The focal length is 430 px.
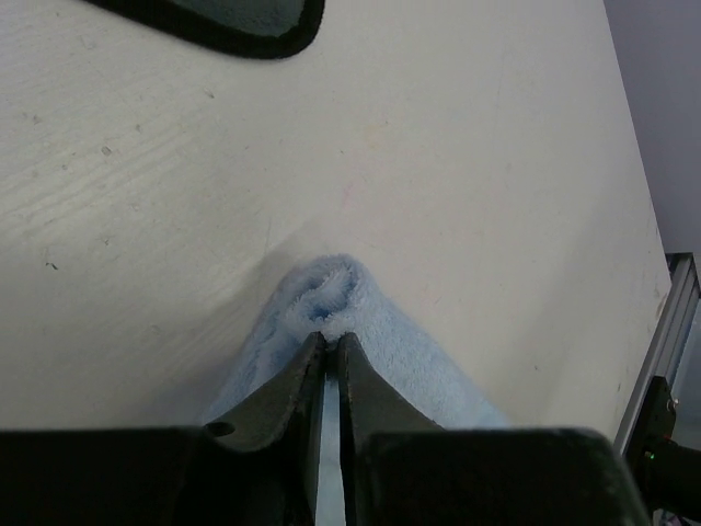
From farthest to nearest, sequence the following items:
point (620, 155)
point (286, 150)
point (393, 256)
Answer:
point (620, 155) → point (393, 256) → point (286, 150)

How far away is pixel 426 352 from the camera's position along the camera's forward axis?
204 mm

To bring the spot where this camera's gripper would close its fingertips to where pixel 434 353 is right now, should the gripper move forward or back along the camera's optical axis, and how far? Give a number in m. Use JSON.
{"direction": "forward", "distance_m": 0.061}

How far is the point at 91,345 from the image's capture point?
134mm

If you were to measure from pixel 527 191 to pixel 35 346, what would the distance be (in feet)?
0.97

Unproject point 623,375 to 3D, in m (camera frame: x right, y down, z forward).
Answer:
(0.268, 0.110, 0.426)

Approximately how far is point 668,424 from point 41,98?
0.60m

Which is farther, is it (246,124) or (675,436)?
(675,436)

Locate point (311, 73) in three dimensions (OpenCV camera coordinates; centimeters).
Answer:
(-2.1, -8.6, 19.0)

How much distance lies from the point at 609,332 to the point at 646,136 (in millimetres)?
260

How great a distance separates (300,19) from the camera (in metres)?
0.18

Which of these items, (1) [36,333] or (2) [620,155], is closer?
(1) [36,333]

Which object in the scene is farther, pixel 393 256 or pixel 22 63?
pixel 393 256

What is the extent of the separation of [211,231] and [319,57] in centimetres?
9.6

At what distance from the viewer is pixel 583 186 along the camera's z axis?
37.0 centimetres

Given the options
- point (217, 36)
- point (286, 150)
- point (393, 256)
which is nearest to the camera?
point (217, 36)

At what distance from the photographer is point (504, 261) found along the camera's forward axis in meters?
0.29

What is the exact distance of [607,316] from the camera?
400mm

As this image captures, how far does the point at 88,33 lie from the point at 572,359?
0.37 meters

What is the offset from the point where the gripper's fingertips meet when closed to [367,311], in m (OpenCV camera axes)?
(0.012, -0.006, 0.030)

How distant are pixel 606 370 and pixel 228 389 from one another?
0.37m

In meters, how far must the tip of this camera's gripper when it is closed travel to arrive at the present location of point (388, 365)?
0.05

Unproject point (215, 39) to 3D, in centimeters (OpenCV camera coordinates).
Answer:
(-5.3, -8.5, 15.9)

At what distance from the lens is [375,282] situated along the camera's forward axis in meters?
0.19

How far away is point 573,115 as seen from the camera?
35.9 cm

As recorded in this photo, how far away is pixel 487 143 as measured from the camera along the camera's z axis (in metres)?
0.28

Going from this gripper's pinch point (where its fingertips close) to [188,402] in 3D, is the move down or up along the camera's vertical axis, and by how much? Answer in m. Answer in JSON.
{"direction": "down", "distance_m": 0.025}
